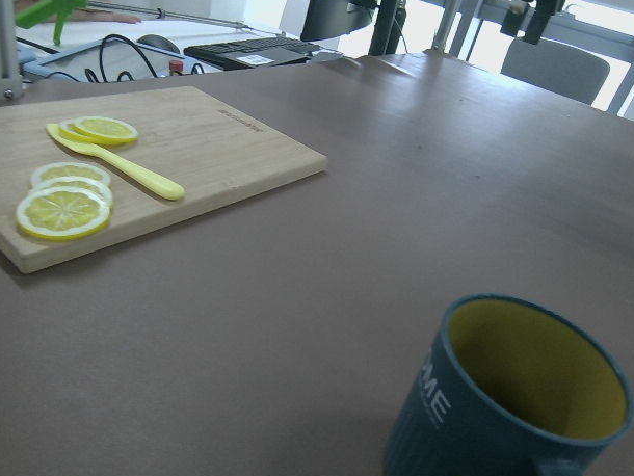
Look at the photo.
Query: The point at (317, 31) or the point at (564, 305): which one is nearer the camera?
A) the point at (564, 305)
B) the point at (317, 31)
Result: A
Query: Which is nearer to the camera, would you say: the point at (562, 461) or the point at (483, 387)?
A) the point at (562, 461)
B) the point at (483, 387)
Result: A
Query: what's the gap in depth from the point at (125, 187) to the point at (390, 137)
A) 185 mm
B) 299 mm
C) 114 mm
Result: B
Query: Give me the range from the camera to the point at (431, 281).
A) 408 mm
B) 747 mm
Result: A
